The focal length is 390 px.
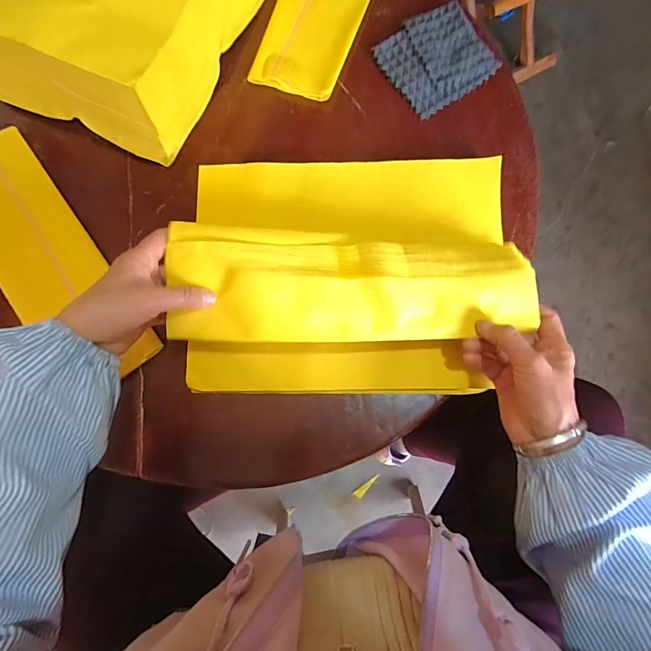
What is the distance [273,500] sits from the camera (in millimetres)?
885

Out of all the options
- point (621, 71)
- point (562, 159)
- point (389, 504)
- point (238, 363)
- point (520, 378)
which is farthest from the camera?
point (621, 71)

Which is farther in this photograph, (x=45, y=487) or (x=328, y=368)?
(x=328, y=368)

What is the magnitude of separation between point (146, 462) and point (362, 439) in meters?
0.242

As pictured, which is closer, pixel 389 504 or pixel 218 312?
pixel 218 312

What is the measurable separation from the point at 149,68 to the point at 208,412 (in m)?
0.353

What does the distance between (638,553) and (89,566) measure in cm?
50.4

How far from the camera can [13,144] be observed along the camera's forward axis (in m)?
0.482

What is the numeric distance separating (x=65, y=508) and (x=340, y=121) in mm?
502

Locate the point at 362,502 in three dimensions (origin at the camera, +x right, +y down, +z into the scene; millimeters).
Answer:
(85, 410, 890)

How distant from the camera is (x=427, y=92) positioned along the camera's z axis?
0.499 meters

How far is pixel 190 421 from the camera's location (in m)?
0.440

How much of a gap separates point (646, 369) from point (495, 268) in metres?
0.830

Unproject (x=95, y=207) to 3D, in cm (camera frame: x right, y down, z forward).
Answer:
(-28.4, -14.6, 47.6)

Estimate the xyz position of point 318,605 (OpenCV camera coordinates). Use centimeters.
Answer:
(-0.5, 19.0, 25.9)

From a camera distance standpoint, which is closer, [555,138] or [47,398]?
[47,398]

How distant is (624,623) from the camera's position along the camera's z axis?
0.893ft

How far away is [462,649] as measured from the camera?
204mm

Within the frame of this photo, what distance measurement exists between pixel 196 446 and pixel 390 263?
0.970ft

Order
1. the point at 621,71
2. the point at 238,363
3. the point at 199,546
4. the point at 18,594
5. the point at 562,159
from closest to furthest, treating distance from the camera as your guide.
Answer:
the point at 18,594 < the point at 238,363 < the point at 199,546 < the point at 562,159 < the point at 621,71

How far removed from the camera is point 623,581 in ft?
0.920

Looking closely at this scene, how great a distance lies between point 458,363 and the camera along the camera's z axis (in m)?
0.423

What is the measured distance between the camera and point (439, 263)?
1.265 feet
